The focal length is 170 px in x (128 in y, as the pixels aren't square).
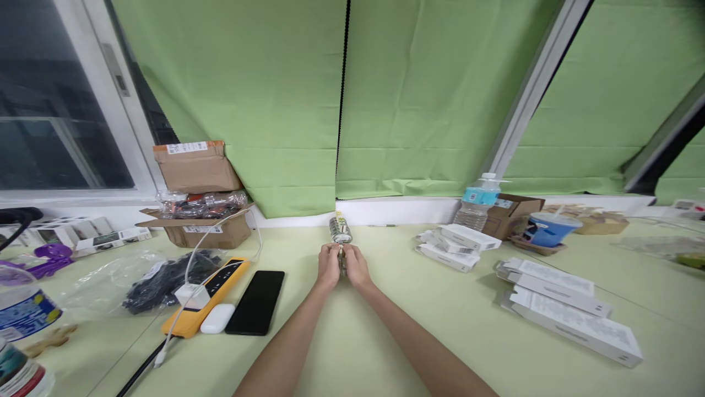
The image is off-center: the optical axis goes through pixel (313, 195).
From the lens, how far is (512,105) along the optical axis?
2.101 feet

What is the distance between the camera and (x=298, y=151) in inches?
24.90

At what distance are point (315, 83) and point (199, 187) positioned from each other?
0.583 m

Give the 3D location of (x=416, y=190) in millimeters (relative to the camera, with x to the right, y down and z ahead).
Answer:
(486, -29, 811)

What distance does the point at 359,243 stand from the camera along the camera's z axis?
0.623 metres

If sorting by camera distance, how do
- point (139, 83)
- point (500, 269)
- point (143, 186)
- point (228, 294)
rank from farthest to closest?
1. point (143, 186)
2. point (139, 83)
3. point (500, 269)
4. point (228, 294)

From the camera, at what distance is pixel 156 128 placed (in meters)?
0.613

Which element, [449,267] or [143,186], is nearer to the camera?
[449,267]

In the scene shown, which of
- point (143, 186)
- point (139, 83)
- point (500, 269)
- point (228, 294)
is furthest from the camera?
point (143, 186)

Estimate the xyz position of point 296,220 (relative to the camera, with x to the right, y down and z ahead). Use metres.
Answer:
(-0.069, 0.135, 0.701)

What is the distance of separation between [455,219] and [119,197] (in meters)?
1.387

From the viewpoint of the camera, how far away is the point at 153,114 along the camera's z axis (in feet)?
1.940

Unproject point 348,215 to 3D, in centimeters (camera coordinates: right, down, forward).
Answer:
(14.7, 11.1, 71.7)

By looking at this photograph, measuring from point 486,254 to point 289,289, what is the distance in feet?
2.136

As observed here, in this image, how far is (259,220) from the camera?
2.225ft

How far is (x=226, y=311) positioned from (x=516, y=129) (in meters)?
1.201

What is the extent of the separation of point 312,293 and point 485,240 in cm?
51.7

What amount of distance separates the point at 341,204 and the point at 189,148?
23.08 inches

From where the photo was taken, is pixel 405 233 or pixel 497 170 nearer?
pixel 405 233

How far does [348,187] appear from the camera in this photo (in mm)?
798

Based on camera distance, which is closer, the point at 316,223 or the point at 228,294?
the point at 228,294

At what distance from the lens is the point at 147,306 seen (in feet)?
1.132

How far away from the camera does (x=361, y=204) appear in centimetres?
70.2
